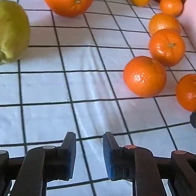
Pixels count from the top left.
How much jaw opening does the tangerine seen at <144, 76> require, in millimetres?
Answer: 45 millimetres
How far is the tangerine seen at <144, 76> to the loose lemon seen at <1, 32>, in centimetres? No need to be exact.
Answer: 14 centimetres
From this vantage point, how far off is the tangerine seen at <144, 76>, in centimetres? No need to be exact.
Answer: 21 centimetres
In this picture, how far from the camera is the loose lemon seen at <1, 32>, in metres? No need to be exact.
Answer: 0.18 metres
